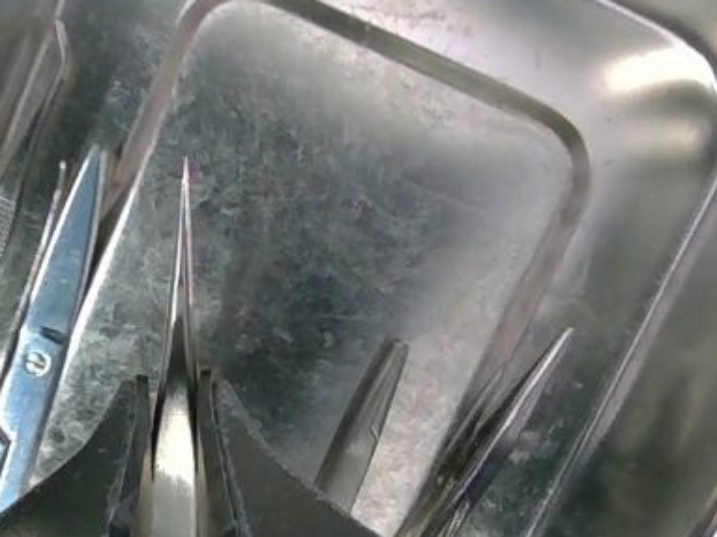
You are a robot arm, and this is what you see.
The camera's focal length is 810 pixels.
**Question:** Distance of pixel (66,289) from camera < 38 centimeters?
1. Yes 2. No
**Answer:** 1. Yes

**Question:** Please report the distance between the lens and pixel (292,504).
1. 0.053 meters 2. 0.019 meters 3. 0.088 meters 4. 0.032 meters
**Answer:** 3. 0.088 meters

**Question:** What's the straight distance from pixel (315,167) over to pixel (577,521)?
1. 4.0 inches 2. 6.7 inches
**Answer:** 1. 4.0 inches

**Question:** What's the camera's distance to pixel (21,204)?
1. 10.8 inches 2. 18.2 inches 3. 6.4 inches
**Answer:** 3. 6.4 inches

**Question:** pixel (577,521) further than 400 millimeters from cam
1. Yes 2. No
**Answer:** 2. No

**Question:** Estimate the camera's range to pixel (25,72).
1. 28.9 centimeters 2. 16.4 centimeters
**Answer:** 2. 16.4 centimeters

